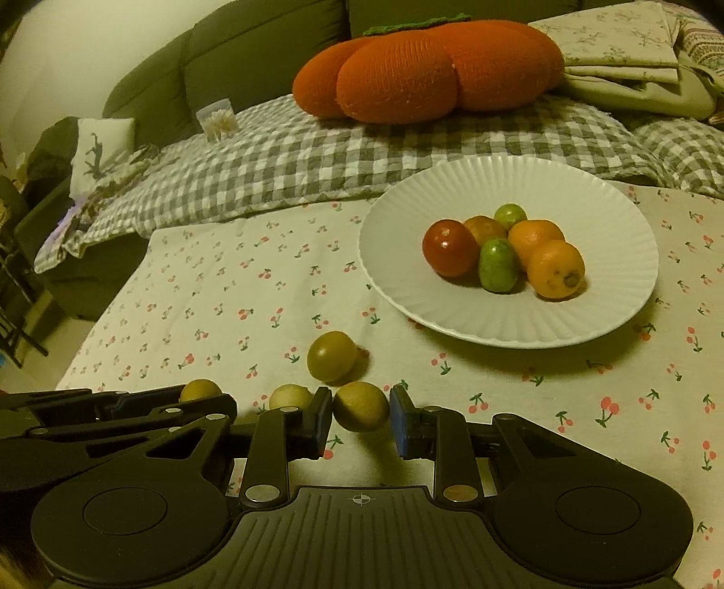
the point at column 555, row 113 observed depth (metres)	0.298
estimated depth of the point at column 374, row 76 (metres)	0.273
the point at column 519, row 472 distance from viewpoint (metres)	0.061
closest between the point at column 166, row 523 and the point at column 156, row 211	point at column 166, row 523
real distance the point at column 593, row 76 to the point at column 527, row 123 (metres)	0.214
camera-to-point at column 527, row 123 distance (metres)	0.293
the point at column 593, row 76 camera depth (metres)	0.315
